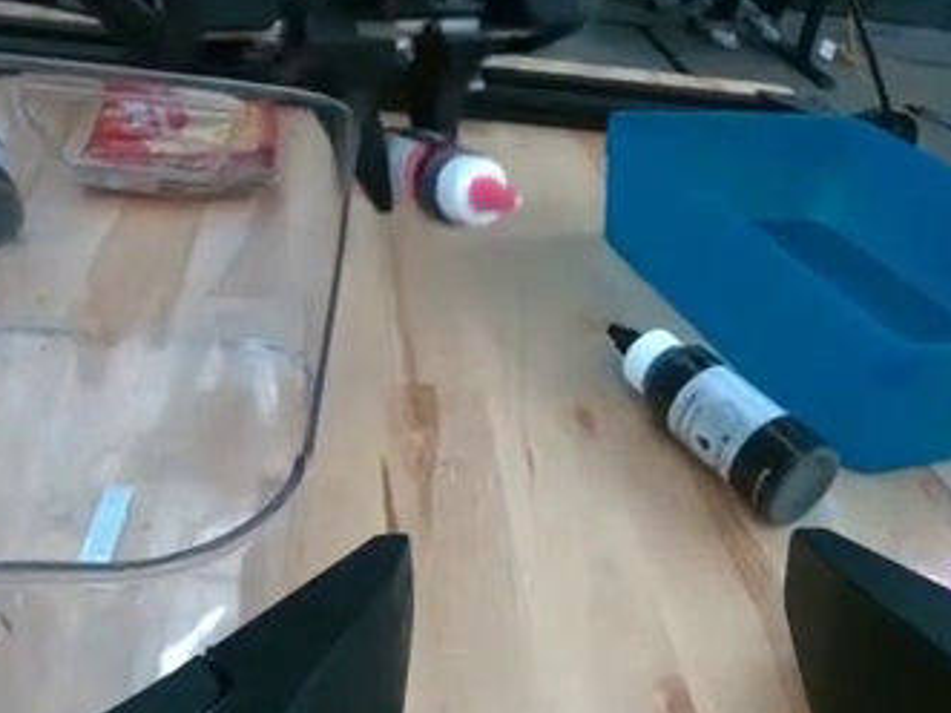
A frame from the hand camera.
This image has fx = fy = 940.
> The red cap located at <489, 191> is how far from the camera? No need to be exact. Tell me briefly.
In this image, the depth of the red cap located at <489, 191> is roughly 15 inches.
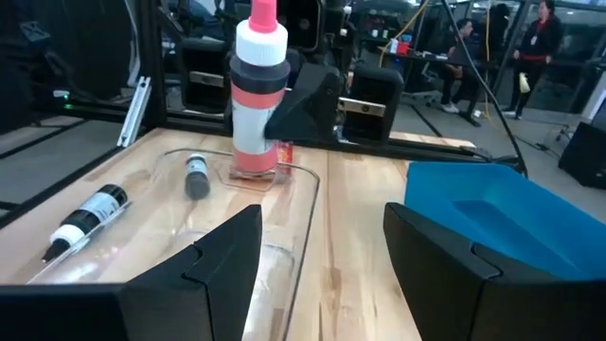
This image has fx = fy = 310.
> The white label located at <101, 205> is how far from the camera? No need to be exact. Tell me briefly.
In this image, the depth of the white label located at <101, 205> is roughly 14 inches.
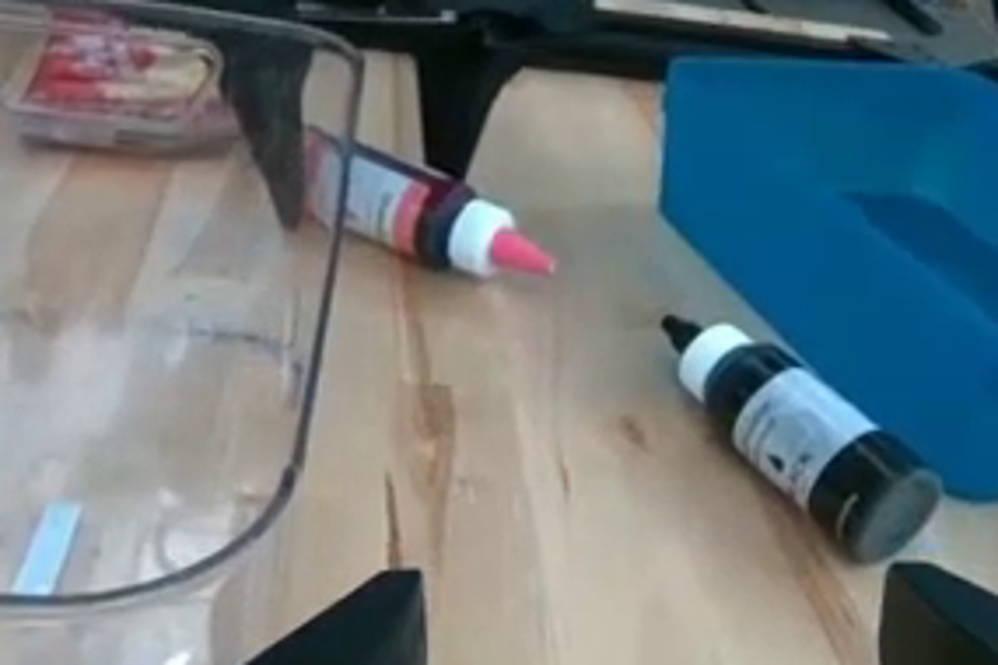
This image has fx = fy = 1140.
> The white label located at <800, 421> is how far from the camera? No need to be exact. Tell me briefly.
In this image, the depth of the white label located at <800, 421> is roughly 14 inches.
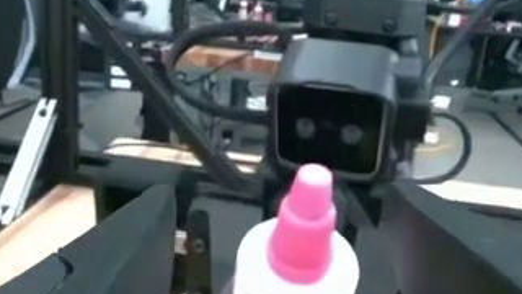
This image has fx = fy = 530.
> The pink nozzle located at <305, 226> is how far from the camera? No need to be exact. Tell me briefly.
In this image, the depth of the pink nozzle located at <305, 226> is roughly 4 inches.
